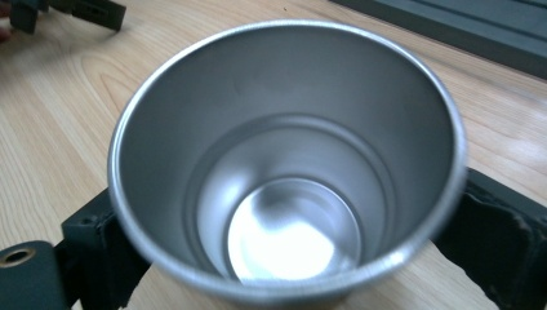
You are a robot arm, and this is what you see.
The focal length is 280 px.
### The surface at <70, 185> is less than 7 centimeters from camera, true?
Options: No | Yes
No

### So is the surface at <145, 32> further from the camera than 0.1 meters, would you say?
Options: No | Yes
Yes

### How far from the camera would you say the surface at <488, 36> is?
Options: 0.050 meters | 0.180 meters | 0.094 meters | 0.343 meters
0.180 meters

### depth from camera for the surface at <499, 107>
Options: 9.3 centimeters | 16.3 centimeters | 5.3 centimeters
16.3 centimeters

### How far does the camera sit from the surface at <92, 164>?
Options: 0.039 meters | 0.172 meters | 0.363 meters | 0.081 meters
0.172 meters

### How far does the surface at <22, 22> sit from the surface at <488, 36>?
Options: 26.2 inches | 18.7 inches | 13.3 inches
13.3 inches

